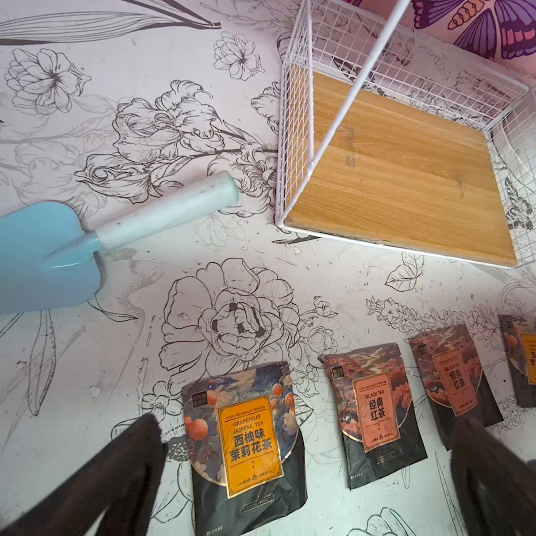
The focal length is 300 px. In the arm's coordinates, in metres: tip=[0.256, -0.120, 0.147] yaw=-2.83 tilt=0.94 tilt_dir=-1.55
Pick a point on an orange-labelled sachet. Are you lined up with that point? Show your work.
Orange-labelled sachet: at (249, 445)
Where the gripper would land if lowered vertically: (240, 418)
Offset right in the image ≈ 0.008 m
Offset up in the image ≈ -0.015 m
Image right, in the arm's axes = (cos(yaw), sin(yaw)) = (cos(-2.83), sin(-2.83)) = (-0.952, -0.307)
Image up, in the arm's axes = (-sin(yaw), cos(yaw)) = (0.307, -0.952)
Move = offset right × image right + offset up × image up = 0.008 × (-0.952, -0.307) + (-0.015) × (0.307, -0.952) = (-0.012, 0.012) m
New position = tip + move = (0.256, -0.120) + (-0.012, 0.012) = (0.244, -0.108) m
Length of the move = √((-0.012)² + 0.012²) = 0.017 m
Lined up (within 0.02 m)? 0.017 < 0.02, so yes
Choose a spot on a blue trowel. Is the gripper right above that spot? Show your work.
Blue trowel: at (1, 259)
Where the gripper would land if lowered vertically: (240, 418)
Offset right in the image ≈ -0.156 m
Offset up in the image ≈ 0.087 m
Image right, in the arm's axes = (cos(yaw), sin(yaw)) = (cos(-2.83), sin(-2.83)) = (-0.952, -0.307)
Image up, in the arm's axes = (-sin(yaw), cos(yaw)) = (0.307, -0.952)
Move = offset right × image right + offset up × image up = -0.156 × (-0.952, -0.307) + 0.087 × (0.307, -0.952) = (0.175, -0.035) m
New position = tip + move = (0.256, -0.120) + (0.175, -0.035) = (0.431, -0.155) m
Length of the move = √(0.175² + (-0.035)²) = 0.178 m
Lined up (within 0.02 m)? 0.178 ≥ 0.02, so no
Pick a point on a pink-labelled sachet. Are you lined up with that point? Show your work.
Pink-labelled sachet: at (375, 412)
Where the gripper would land if lowered vertically: (240, 418)
Offset right in the image ≈ 0.109 m
Offset up in the image ≈ 0.002 m
Image right, in the arm's axes = (cos(yaw), sin(yaw)) = (cos(-2.83), sin(-2.83)) = (-0.952, -0.307)
Image up, in the arm's axes = (-sin(yaw), cos(yaw)) = (0.307, -0.952)
Move = offset right × image right + offset up × image up = 0.109 × (-0.952, -0.307) + 0.002 × (0.307, -0.952) = (-0.103, -0.035) m
New position = tip + move = (0.256, -0.120) + (-0.103, -0.035) = (0.153, -0.155) m
Length of the move = √((-0.103)² + (-0.035)²) = 0.109 m
Lined up (within 0.02 m)? 0.109 ≥ 0.02, so no
